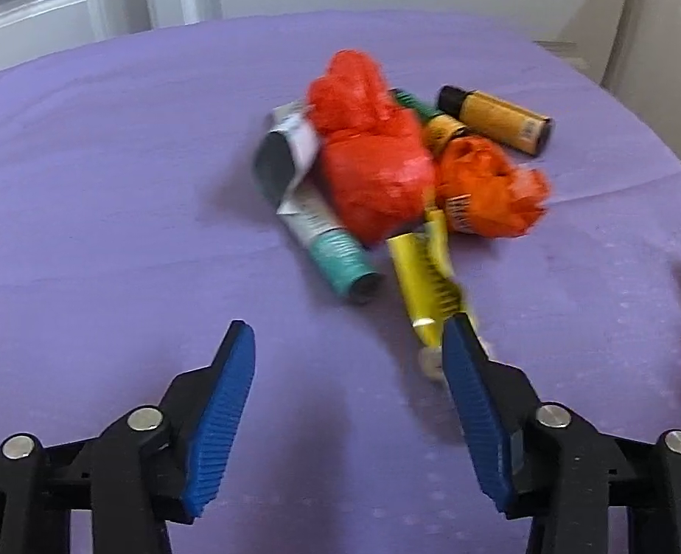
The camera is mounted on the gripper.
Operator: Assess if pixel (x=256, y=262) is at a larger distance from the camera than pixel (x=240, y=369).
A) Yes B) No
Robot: A)
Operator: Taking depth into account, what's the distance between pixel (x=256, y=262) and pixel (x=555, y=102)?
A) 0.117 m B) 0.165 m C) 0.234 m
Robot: C)
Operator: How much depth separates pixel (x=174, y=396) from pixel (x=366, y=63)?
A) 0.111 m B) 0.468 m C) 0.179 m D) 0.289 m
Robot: A)
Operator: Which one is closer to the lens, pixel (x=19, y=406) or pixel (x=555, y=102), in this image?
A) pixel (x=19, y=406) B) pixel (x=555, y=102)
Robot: A)
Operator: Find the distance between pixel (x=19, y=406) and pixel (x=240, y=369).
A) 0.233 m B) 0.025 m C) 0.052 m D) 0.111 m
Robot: D)
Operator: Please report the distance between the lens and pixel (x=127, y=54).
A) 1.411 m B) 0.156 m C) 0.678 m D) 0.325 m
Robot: D)
